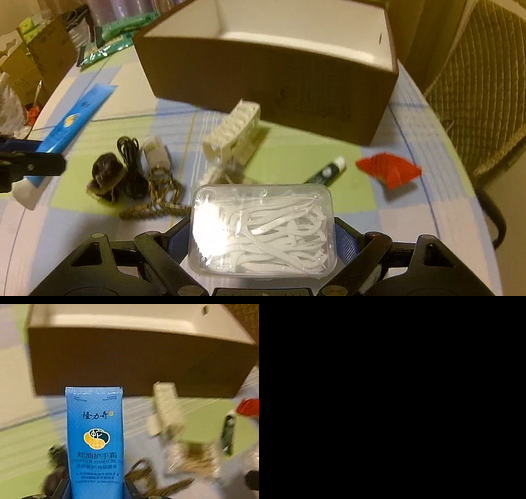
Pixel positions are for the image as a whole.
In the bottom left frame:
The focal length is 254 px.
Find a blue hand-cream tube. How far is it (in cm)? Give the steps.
Pixel: (95, 453)
Edges: (68, 471), (123, 471)
Size in the image = 123 - 68 = 55 px
True size ~ 3.0 cm
Distance from the camera = focal length * true size / size in the image = 254 * 3.0 / 55 = 13.9 cm
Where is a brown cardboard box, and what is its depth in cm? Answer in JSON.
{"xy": [137, 361], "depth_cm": 31.7}
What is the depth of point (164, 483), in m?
0.291
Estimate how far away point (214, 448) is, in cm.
30.2
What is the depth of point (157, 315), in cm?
51.5
